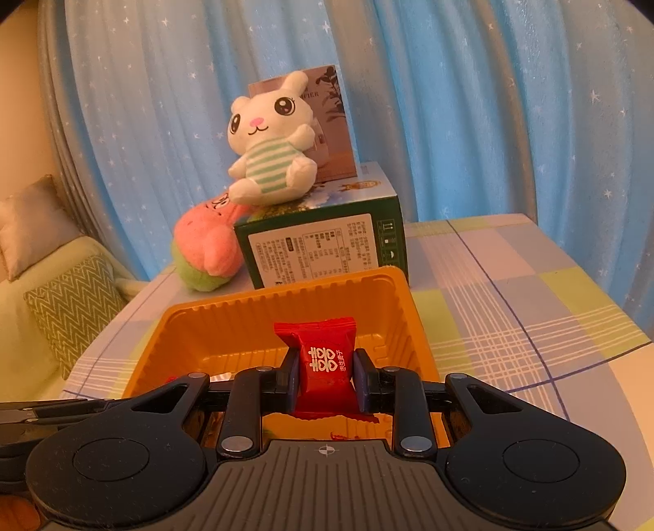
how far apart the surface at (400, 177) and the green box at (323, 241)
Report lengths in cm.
29.5 cm
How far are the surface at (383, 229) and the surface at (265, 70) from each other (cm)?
51.9 cm
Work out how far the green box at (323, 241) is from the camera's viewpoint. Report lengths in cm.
36.1 cm
